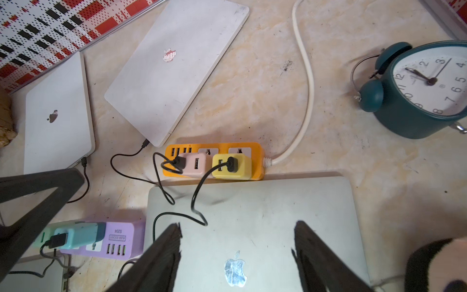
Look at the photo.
To line the gripper up with the silver laptop near column 253, row 202, it needs to move one inch to the right.
For alignment with the orange power strip near column 258, row 156, the direction of travel is right.
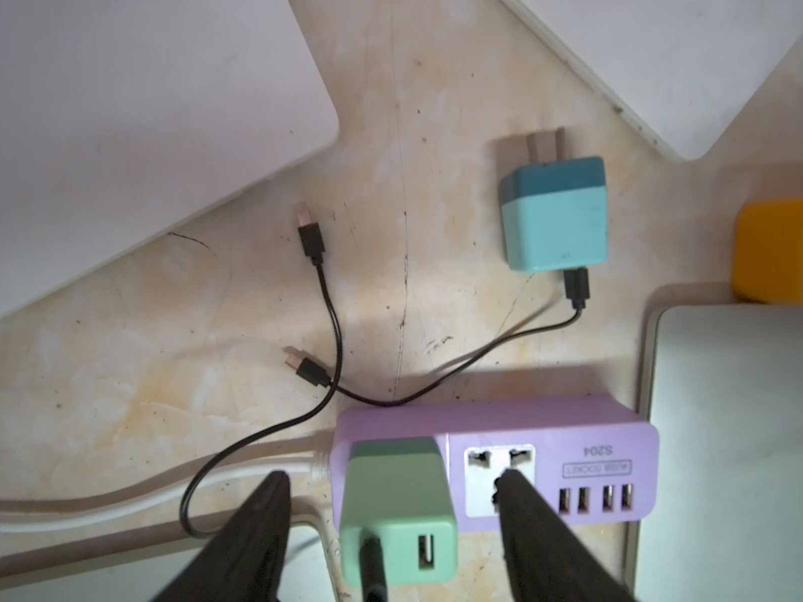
To line the gripper up with the purple power strip, it needs to move four inches to the right.
